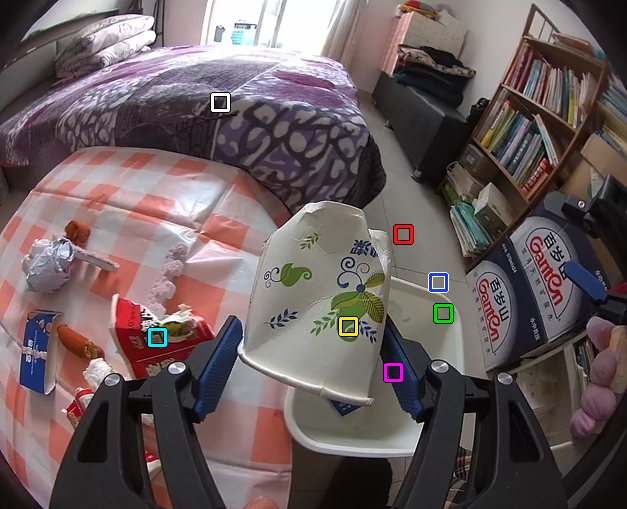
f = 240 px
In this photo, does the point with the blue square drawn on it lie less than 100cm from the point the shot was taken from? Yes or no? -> Yes.
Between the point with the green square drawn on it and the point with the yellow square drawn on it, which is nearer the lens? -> The point with the yellow square drawn on it.
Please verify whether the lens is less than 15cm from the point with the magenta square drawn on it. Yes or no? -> Yes.
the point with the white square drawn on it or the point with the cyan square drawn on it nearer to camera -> The point with the cyan square drawn on it.
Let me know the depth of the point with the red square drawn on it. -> 80.0cm.
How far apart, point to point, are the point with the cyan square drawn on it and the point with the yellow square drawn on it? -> 14.7cm.
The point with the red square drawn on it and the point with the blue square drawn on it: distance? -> 20.8cm.
